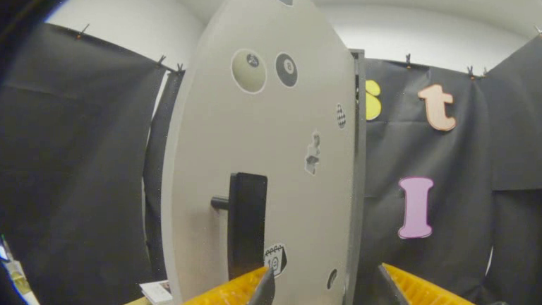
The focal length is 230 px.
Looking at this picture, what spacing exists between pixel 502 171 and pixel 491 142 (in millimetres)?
193

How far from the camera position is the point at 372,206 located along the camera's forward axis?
917 millimetres

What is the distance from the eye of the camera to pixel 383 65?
3.487ft

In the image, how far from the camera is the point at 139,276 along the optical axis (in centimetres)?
92.8

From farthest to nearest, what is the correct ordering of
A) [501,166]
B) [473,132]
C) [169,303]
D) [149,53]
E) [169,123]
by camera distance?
[149,53] → [169,123] → [473,132] → [501,166] → [169,303]

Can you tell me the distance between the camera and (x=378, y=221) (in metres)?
0.891

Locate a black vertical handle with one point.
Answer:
(247,224)

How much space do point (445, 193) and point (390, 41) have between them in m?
1.179

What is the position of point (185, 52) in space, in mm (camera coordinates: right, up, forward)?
(-851, 1099, 1902)

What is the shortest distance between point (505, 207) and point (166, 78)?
1.985 meters

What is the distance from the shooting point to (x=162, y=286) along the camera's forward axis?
66.4 cm

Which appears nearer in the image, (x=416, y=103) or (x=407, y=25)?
(x=416, y=103)

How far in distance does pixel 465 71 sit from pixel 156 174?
1879 mm

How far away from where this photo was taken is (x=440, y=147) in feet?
2.851

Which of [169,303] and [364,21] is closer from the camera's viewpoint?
[169,303]

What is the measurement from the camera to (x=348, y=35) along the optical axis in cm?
138.1

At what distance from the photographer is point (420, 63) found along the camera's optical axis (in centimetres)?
106.9

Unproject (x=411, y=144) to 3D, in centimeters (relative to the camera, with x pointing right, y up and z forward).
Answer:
(63.4, 6.3, 92.0)

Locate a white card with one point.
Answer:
(158, 291)
